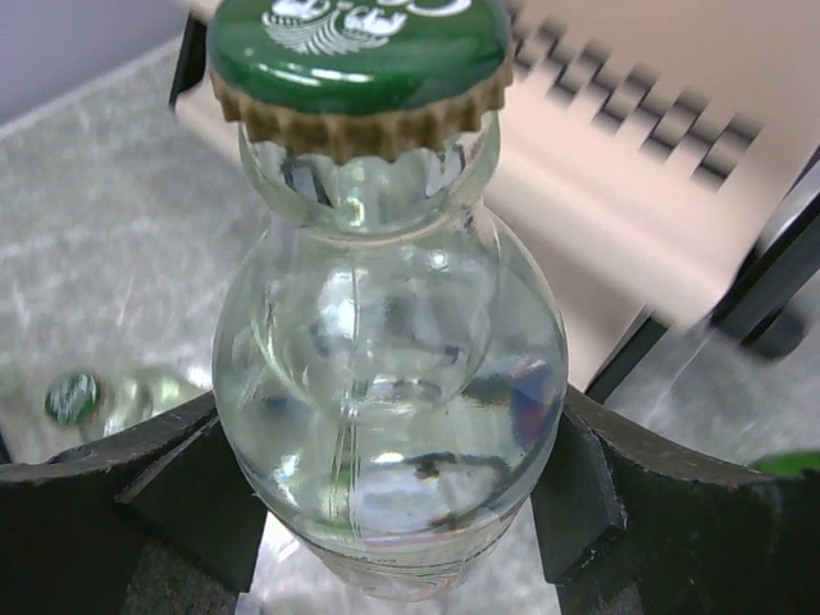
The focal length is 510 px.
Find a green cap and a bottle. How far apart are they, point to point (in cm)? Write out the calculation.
Green cap: at (74, 396), depth: about 24.1 cm
Bottle: at (391, 345), depth: about 7.6 cm
Difference across the image: about 16.7 cm
Depth difference = 24.1 - 7.6 = 16.5 cm
Distance = sqrt(difference across the image^2 + depth difference^2) = sqrt(16.7^2 + 16.5^2) = 23.5 cm
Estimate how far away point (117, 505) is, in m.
0.064
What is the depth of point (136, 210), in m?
0.476
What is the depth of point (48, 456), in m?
0.397
